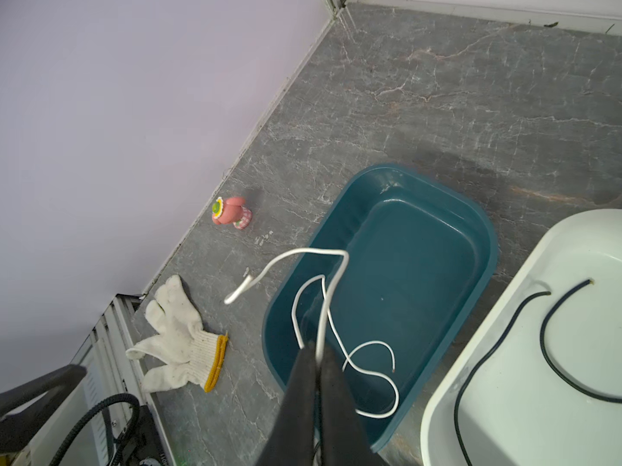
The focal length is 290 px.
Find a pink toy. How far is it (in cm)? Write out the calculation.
Position in the image: (229, 210)
Endpoints: (212, 213), (251, 213)
Size in pixels = 251 - 212 = 39 px
Actual size: about 6.3 cm
Distance from the camera = focal length * actual size / size in pixels = 290 * 6.3 / 39 = 46.8 cm
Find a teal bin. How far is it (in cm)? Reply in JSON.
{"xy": [415, 235], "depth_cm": 33.6}
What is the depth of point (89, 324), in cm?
56.9
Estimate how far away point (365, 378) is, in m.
0.312
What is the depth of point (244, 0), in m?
0.497
